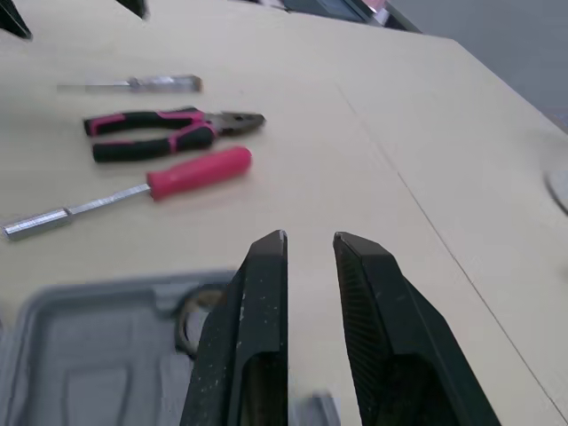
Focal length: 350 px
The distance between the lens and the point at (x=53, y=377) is 165 millimetres.
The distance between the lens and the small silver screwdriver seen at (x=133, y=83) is 334 millimetres.
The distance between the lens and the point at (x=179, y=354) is 177 millimetres.
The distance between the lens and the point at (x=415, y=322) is 61 millimetres.
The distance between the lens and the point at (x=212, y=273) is 204 millimetres.
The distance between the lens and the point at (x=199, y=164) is 266 millimetres.
